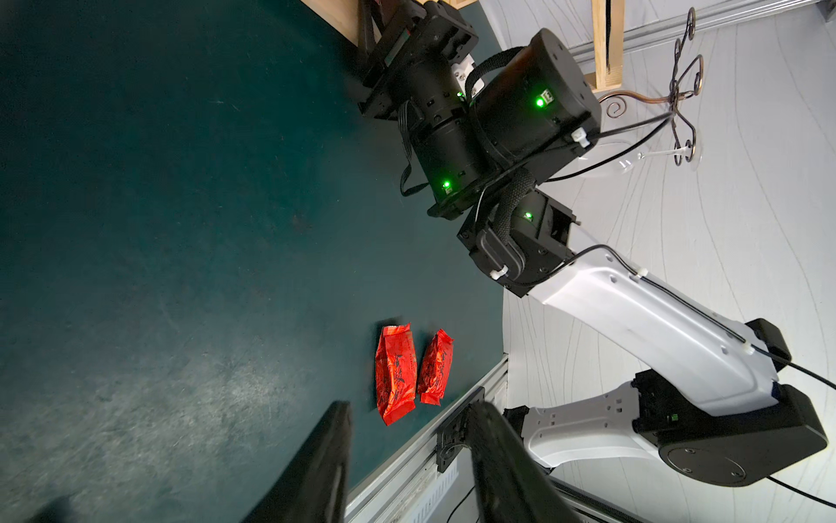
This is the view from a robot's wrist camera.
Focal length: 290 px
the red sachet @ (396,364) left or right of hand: left
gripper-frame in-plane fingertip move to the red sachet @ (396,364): 0.019 m to the left, then 0.168 m down
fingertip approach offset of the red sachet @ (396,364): 0.181 m
